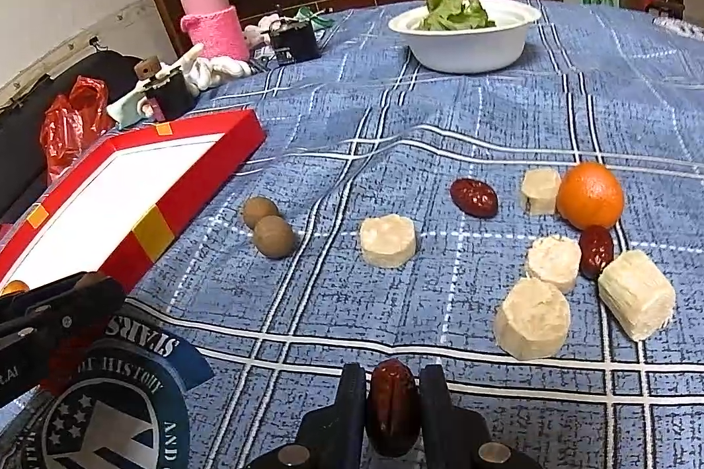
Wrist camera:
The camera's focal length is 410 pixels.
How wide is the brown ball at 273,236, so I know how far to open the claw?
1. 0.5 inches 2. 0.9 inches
2

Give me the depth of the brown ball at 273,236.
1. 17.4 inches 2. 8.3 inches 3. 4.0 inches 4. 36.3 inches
2

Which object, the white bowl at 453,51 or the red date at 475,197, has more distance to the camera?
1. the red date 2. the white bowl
2

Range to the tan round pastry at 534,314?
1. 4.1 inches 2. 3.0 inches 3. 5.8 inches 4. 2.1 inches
3

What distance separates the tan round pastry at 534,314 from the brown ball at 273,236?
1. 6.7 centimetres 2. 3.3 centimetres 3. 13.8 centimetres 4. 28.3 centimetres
3

